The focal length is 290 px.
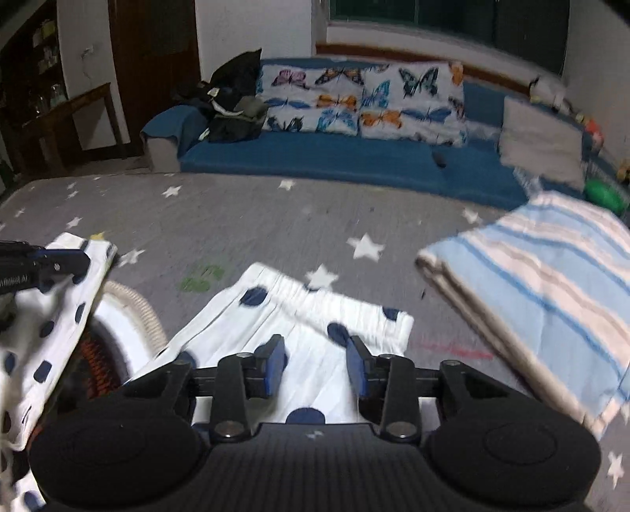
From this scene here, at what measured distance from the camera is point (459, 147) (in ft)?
4.31

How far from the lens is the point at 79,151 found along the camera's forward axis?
7.012 feet

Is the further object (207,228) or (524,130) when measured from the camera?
(524,130)

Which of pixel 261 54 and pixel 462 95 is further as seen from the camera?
pixel 261 54

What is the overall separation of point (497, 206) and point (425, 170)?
33.1 centimetres

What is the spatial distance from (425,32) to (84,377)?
2.50 m

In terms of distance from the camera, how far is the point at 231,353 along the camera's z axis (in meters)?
0.15

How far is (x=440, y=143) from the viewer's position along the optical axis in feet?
4.30

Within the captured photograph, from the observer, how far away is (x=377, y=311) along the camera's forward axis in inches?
7.29

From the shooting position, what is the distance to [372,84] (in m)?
1.29

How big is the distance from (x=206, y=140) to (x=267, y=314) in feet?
4.41

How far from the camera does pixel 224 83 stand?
1.38 metres

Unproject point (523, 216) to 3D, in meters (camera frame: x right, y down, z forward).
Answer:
(0.197, -0.053, 0.221)

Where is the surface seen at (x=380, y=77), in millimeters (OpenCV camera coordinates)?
(345, -1024, 1264)

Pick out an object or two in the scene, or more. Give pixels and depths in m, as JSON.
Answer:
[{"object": "mat", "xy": [276, 221], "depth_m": 0.256}, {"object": "blue sofa", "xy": [335, 158], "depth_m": 1.122}, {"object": "folded blue-striped cloth", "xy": [551, 284], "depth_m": 0.151}]

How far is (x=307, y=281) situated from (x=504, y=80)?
2.26 m

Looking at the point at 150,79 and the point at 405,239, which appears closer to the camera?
the point at 405,239

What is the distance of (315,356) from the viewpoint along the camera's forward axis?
14.9 centimetres
